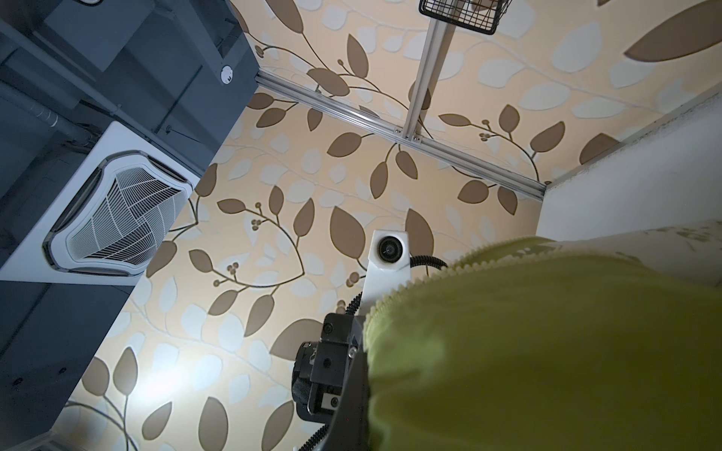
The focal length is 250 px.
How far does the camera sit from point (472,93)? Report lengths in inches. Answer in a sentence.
In camera coordinates, point (472,93) has a depth of 22in.
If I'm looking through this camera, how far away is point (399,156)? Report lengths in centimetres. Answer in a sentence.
The depth of point (399,156) is 79cm.
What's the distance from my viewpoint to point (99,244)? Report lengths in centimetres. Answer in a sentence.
Point (99,244) is at a depth of 162cm.
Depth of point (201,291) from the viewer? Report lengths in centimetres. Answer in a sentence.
Point (201,291) is at a depth of 68cm.
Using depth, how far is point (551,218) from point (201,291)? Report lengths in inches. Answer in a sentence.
A straight line from point (551,218) to point (201,291) would be 36in long.
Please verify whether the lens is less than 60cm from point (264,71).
no
